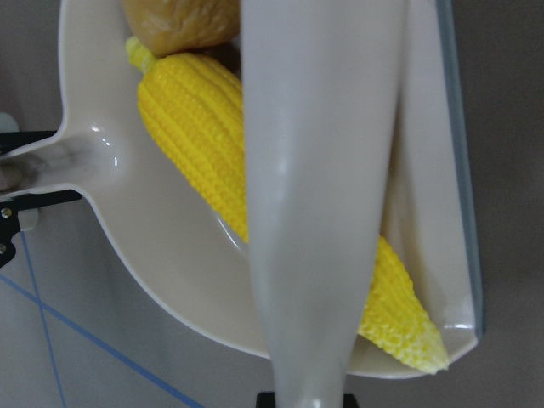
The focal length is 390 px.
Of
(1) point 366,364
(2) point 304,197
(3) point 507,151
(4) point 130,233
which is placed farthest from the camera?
(4) point 130,233

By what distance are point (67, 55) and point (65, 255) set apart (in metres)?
0.280

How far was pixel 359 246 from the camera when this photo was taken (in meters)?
0.129

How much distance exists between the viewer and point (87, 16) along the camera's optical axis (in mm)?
196

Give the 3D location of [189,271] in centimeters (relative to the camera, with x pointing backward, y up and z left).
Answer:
(-23.0, -4.0, 4.9)

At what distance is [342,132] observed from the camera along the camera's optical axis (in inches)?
4.70

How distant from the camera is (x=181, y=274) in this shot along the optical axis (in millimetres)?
227

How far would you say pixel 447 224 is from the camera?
16.4 centimetres

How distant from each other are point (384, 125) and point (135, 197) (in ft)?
0.516

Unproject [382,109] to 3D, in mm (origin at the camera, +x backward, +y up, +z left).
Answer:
(-125, 30, -35)

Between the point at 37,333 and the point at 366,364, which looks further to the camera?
the point at 37,333

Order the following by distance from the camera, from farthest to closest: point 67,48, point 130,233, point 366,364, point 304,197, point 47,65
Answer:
point 47,65 → point 130,233 → point 67,48 → point 366,364 → point 304,197

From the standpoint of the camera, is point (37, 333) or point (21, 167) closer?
point (21, 167)

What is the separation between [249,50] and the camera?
123 mm

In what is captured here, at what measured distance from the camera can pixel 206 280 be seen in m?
0.228

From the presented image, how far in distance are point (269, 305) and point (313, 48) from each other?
3.25 inches

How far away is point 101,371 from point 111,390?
0.081ft

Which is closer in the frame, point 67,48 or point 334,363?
point 334,363

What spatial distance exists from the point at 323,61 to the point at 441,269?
10.7 cm

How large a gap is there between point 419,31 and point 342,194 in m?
0.074

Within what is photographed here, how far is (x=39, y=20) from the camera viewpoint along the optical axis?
318mm

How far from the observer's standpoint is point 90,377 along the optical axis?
47.1 cm

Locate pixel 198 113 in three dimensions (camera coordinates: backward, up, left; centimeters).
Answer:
(-18.2, 4.1, 3.4)
